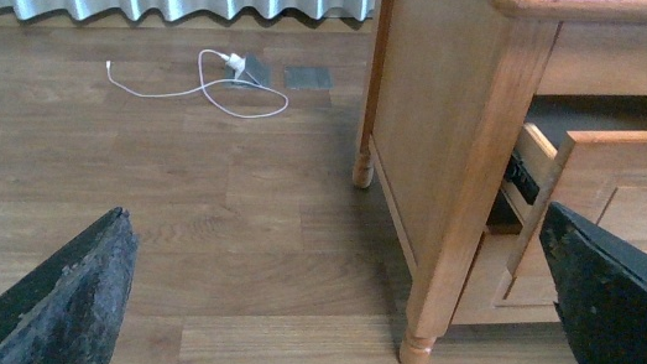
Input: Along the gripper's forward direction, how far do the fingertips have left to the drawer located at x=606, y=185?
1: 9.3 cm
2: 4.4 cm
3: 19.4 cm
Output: 3
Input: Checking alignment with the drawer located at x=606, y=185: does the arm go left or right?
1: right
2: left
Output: 1
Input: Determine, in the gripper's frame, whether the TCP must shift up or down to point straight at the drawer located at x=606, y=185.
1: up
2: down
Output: 2
